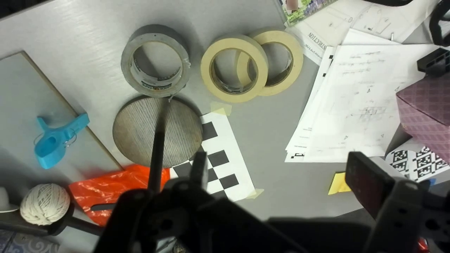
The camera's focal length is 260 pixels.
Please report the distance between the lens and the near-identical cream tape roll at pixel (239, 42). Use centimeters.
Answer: It's 39 centimeters away.
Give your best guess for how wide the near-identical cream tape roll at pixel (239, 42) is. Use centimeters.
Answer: About 11 centimeters.
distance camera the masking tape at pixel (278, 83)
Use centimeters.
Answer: Looks like 47 centimeters.
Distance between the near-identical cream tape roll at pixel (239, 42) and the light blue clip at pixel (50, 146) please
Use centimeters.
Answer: It's about 33 centimeters.
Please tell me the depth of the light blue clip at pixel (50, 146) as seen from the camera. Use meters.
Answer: Its depth is about 0.39 meters.
